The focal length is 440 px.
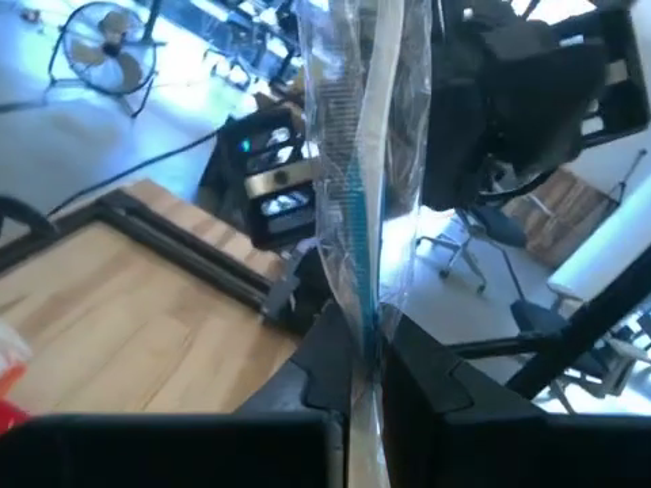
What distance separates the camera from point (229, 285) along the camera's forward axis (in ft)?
2.405

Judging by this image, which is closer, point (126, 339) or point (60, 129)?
point (126, 339)

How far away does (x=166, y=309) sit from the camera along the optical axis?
636 mm

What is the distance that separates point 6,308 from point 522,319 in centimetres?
259.9

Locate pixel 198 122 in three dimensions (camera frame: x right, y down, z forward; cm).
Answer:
(-110.9, -106.1, 384.6)

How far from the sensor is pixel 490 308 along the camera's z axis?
11.598 ft

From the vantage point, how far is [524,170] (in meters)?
0.185

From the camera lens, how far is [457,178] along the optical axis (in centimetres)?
20.6

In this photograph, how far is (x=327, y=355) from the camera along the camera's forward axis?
0.247 ft

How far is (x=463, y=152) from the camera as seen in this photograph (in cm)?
19.7

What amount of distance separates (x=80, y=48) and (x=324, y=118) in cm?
378.8

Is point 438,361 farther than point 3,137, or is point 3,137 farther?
point 3,137

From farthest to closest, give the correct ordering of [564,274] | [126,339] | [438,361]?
1. [564,274]
2. [126,339]
3. [438,361]

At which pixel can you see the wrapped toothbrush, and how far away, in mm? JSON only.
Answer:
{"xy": [356, 176], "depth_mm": 92}

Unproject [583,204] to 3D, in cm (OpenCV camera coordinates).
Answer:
(259.1, -40.1, 438.1)

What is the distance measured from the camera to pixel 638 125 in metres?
0.190

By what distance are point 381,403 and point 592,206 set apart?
505.9 centimetres

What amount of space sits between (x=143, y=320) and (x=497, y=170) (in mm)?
536
